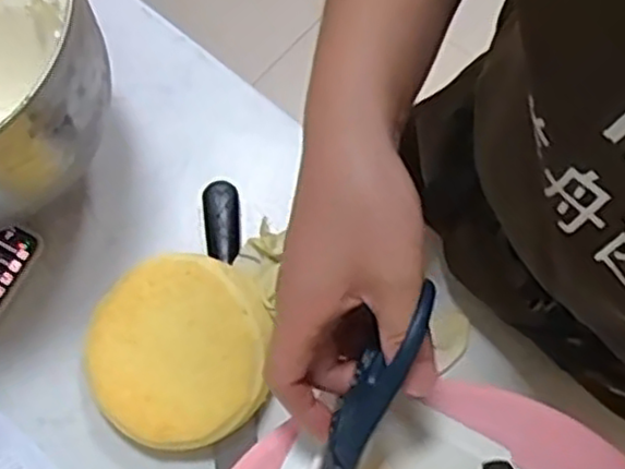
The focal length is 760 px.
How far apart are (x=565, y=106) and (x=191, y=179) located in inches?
14.56

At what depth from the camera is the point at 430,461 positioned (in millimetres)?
409

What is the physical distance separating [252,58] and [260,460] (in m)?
1.304

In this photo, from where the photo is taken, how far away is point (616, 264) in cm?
35.1

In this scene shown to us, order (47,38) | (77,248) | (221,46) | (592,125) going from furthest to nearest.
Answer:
(221,46) → (77,248) → (47,38) → (592,125)

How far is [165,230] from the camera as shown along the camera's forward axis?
631mm

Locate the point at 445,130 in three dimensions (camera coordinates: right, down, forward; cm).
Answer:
(9.6, -7.6, 56.3)

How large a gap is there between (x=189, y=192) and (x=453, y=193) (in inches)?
8.73

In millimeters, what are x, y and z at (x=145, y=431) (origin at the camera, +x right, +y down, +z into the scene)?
(-122, 144, 543)

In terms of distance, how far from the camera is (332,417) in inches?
15.49

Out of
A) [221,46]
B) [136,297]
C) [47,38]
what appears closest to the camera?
[47,38]

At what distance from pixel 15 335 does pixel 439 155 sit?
357mm

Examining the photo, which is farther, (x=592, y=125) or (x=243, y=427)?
(x=243, y=427)

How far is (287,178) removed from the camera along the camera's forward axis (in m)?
0.624

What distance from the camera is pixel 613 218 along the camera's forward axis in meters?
0.340

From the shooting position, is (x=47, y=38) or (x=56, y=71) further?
(x=47, y=38)

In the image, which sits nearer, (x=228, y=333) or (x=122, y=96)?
(x=228, y=333)

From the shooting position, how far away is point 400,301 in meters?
0.355

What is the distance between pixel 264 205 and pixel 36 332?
0.691ft

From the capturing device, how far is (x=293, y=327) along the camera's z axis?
37.1 cm

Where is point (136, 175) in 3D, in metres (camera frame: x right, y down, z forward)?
(-0.151, -0.051, 0.637)

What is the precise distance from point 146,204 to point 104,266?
0.064m

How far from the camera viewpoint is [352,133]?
361 millimetres
